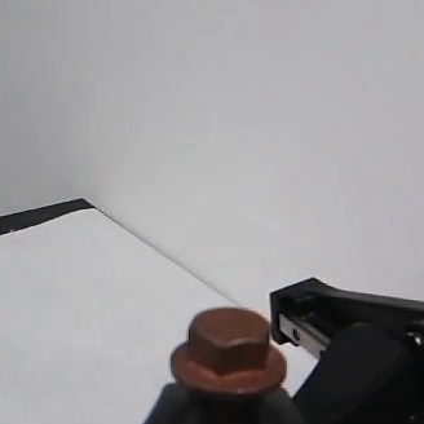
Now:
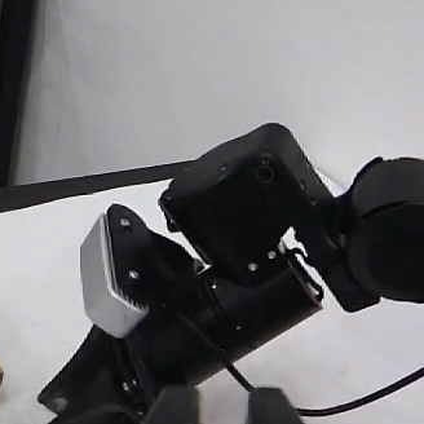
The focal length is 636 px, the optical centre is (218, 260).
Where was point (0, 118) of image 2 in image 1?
out of view
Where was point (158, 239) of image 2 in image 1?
moved
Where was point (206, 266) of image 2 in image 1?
moved
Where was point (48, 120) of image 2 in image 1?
out of view
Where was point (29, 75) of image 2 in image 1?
out of view
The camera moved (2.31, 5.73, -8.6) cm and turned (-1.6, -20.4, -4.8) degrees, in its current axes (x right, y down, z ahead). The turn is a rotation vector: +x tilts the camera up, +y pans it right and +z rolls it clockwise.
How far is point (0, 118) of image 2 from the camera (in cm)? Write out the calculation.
Same point in image 1: out of view, so can't triangulate
Depth by eye ≈ 167.1 cm
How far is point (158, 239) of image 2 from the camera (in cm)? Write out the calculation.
Same point in image 1: it moved, so can't triangulate
Depth by eye ≈ 34.2 cm
